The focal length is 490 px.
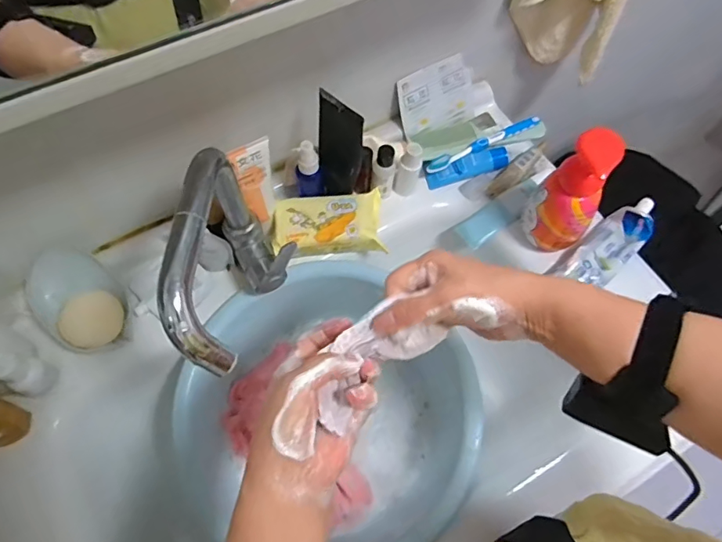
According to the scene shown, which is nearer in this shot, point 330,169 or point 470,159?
point 330,169

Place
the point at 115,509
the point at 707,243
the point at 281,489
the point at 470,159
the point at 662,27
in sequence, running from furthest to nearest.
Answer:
the point at 662,27 → the point at 707,243 → the point at 470,159 → the point at 115,509 → the point at 281,489

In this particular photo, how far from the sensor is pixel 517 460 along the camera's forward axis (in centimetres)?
69.8

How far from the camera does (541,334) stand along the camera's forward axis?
1.147 feet

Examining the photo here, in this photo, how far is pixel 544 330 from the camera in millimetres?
345

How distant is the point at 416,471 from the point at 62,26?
62.2cm

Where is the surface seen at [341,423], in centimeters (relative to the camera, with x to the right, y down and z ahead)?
(-1.4, 10.9, 35.4)

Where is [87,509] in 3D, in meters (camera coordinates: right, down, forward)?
(-0.275, 0.239, 0.494)

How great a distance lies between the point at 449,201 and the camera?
0.64 meters

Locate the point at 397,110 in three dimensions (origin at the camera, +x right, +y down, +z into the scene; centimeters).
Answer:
(4.6, -20.5, 62.7)

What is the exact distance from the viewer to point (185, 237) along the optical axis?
34.8 centimetres

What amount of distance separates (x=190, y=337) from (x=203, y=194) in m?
0.10

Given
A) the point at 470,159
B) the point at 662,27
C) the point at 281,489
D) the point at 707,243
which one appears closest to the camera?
the point at 281,489

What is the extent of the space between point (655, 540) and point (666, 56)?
5.362ft

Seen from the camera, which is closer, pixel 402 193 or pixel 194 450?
pixel 194 450

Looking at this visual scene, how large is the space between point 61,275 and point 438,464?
0.46 meters

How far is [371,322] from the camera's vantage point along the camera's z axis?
1.217 feet

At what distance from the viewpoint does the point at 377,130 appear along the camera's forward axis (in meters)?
0.66

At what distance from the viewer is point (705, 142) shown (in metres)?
1.67

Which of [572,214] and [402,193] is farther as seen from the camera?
[402,193]

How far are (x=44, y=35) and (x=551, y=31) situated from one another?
22.84 inches

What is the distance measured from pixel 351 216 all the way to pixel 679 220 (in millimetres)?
864

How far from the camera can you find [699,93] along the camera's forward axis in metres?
1.57
